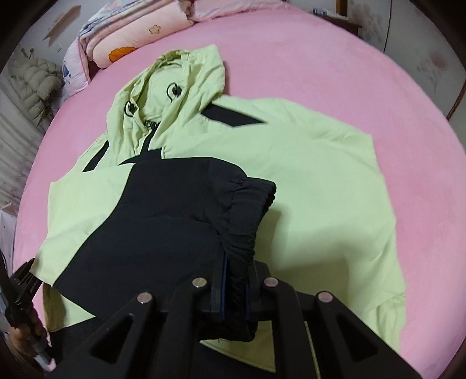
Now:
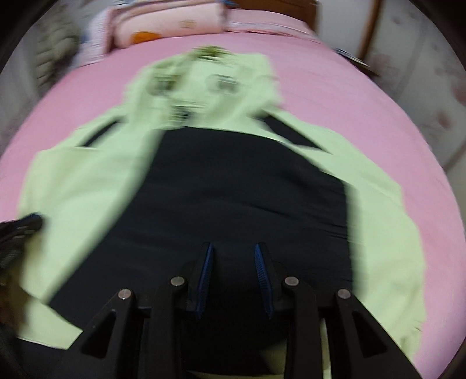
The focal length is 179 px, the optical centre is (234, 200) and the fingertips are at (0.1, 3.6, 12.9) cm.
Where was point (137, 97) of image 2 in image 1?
[117, 122]
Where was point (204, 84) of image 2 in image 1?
[163, 94]
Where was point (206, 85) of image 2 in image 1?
[164, 94]
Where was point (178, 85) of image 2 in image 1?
[144, 101]
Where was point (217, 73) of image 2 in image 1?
[172, 80]
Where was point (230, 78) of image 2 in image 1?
[182, 82]
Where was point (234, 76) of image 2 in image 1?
[185, 79]
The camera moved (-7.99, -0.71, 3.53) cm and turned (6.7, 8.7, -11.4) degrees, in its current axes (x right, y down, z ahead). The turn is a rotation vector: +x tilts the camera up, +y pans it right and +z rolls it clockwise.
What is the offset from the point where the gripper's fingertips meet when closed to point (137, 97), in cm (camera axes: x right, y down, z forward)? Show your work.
Match in image 1: (117, 122)
Lens distortion: too large to triangulate
Estimated depth ≈ 19.8 cm
Right of the camera ≈ -13.8 cm
Down from the camera ≈ -14.7 cm
Offset = (right, down, depth) − fingertips = (-13.8, -14.7, 19.8) − (0.1, 3.6, 12.9) = (-13.9, -18.3, 6.9) cm
Between the fingers? no
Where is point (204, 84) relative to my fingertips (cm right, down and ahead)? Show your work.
Match in image 1: (163, 94)
Lens distortion: too large to triangulate
Estimated depth ≈ 22.1 cm
Right of the camera ≈ -4.4 cm
Down from the camera ≈ -17.0 cm
Offset = (right, down, depth) − fingertips = (-4.4, -17.0, 22.1) − (0.1, 3.6, 12.9) = (-4.5, -20.6, 9.2) cm
Between the fingers? no
